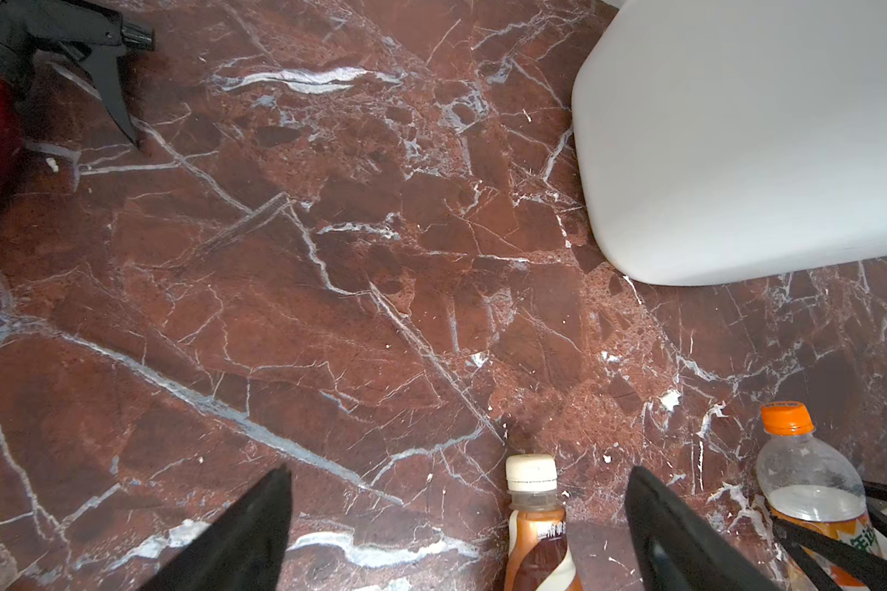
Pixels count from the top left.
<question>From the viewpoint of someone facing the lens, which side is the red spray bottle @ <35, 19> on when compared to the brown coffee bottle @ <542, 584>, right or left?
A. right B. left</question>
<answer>A</answer>
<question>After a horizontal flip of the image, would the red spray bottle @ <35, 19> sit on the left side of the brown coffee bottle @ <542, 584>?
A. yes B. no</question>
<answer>B</answer>
